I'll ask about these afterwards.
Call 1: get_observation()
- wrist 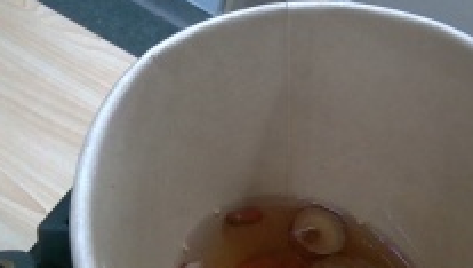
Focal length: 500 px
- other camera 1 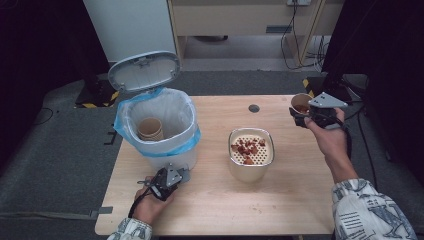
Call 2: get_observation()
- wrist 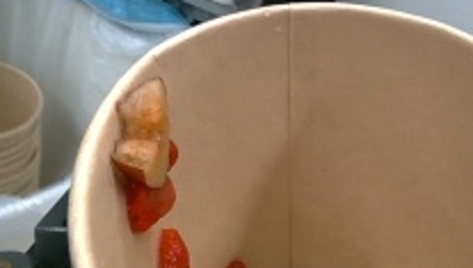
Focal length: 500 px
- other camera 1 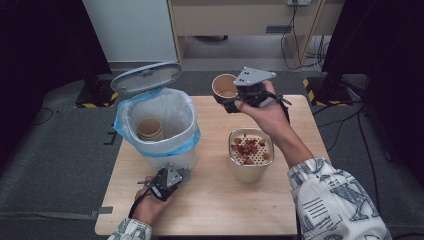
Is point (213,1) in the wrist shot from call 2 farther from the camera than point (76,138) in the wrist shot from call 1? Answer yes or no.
no

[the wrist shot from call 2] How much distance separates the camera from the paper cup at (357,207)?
14.3 cm

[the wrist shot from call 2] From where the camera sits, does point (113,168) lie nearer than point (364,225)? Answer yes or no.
yes

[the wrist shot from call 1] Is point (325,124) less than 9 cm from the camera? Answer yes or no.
no

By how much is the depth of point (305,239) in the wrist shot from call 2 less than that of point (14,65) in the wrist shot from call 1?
27.8 cm

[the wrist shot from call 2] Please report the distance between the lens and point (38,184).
35.6 cm

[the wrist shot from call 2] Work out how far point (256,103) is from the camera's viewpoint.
11.5 cm

